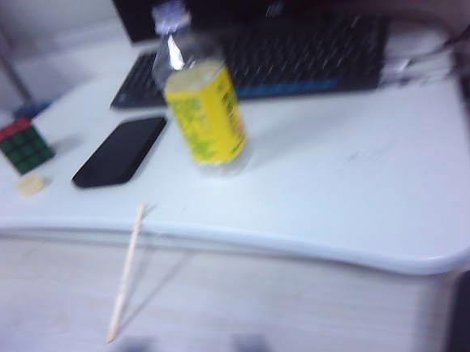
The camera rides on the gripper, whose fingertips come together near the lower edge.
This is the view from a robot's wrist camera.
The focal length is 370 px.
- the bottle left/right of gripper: left
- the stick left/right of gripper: left
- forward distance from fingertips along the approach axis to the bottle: 27.2 cm
